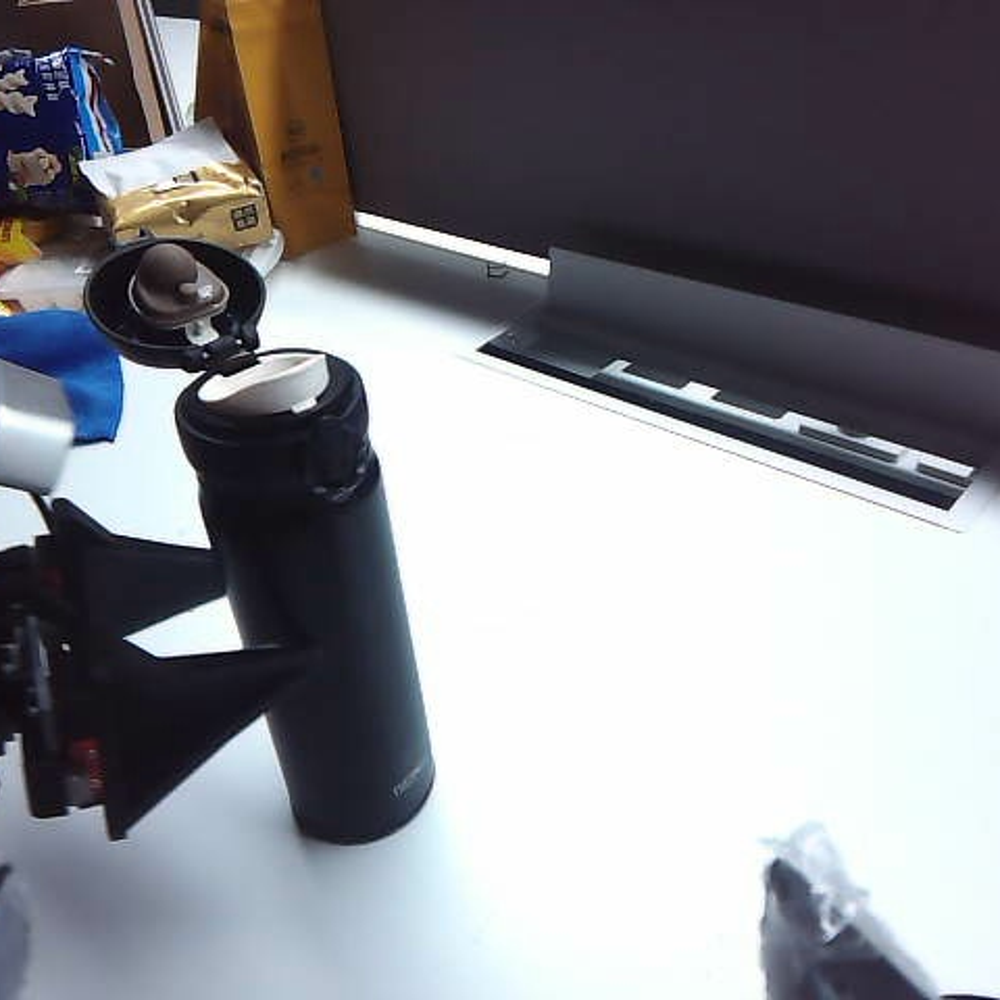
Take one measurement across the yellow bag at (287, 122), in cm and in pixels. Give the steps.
Physical span ≈ 11.2 cm
Endpoints: (223, 133), (338, 114)
Span in pixels = √((338 − 223)² + (133 − 114)²) = 117 px
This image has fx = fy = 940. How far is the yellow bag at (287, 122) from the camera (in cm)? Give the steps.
Distance from the camera = focal length × physical span / span in pixels = 940 × 11.2 / 117 = 90.0 cm
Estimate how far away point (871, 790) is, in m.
0.400
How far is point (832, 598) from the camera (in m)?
0.494
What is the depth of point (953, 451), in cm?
58.6
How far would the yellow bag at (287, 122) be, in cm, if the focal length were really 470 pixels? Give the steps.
Distance from the camera = focal length × physical span / span in pixels = 470 × 11.2 / 117 = 45.0 cm
